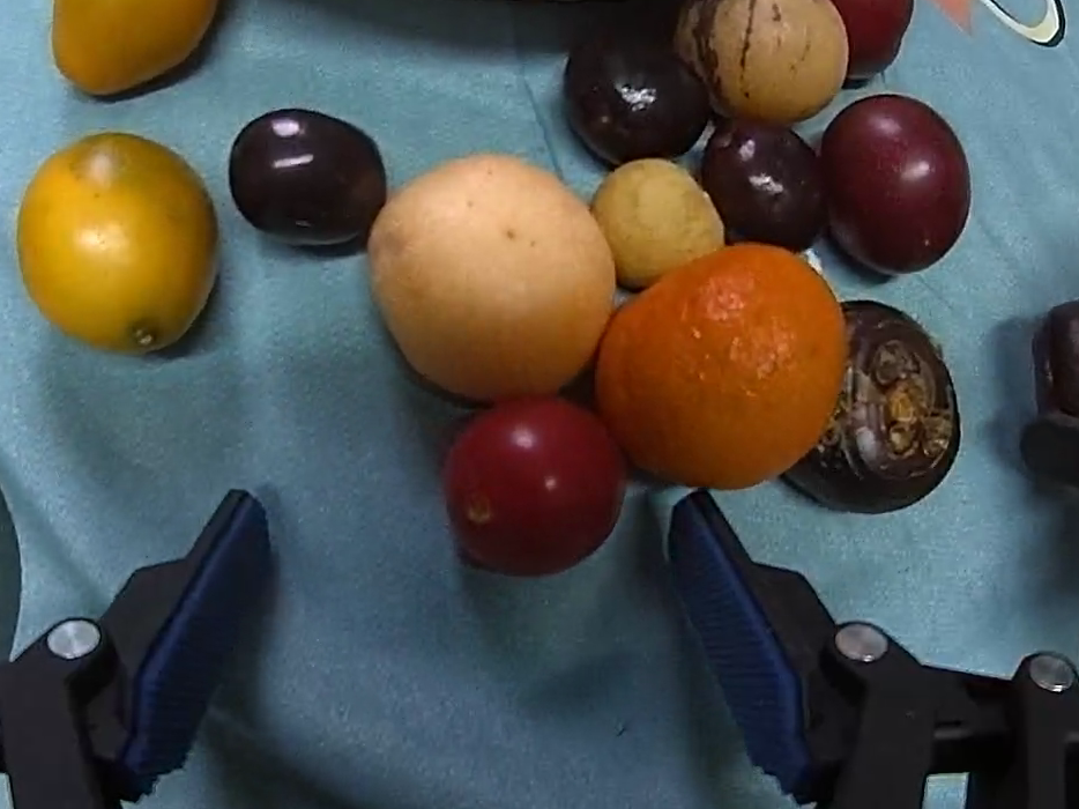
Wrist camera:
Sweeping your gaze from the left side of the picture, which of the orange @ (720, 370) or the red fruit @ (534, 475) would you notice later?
the orange
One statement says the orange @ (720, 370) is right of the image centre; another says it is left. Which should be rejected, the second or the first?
the second
